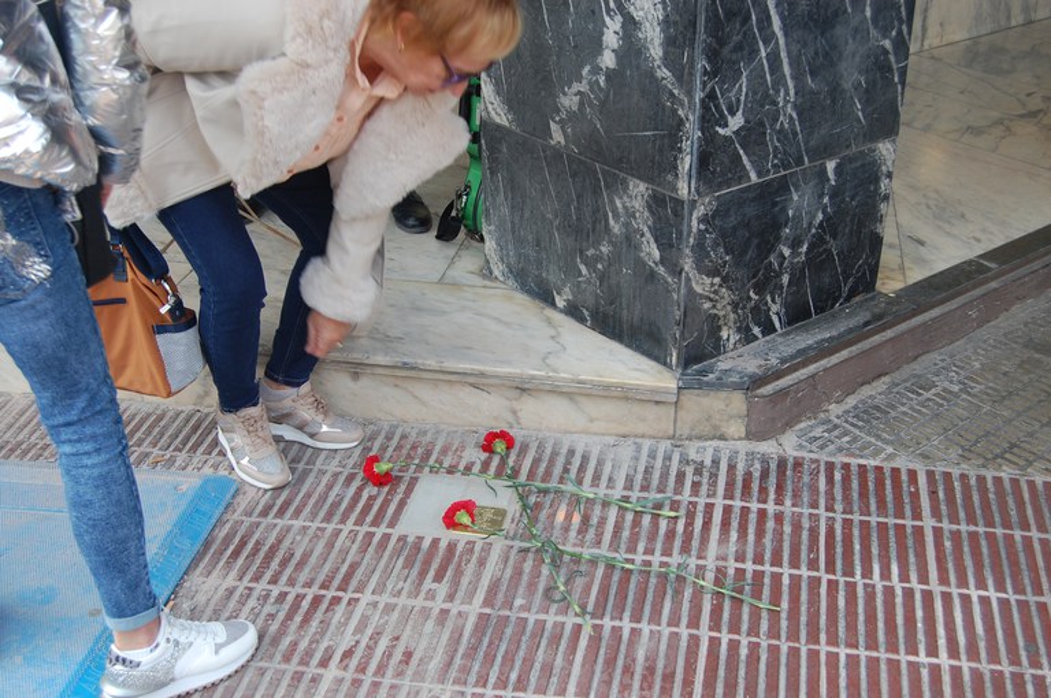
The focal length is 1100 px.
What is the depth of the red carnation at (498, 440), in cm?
303.9
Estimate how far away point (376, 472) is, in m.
2.943
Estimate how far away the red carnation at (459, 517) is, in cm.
273.0
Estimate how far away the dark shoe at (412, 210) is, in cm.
390.6
